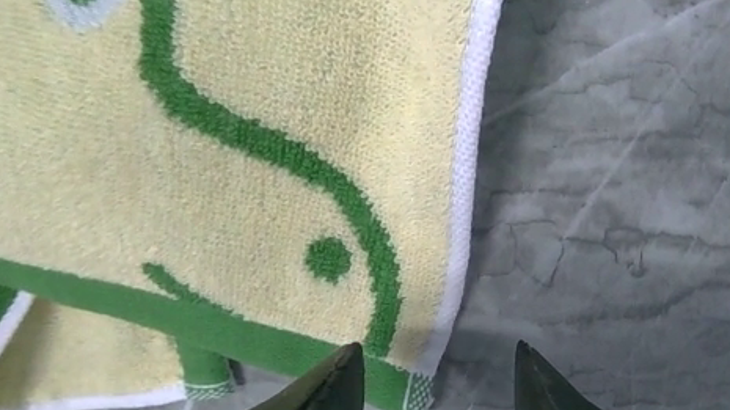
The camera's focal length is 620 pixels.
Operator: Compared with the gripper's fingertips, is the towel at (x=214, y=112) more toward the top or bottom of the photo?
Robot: Top.
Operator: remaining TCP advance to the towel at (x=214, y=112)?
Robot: 36 millimetres.
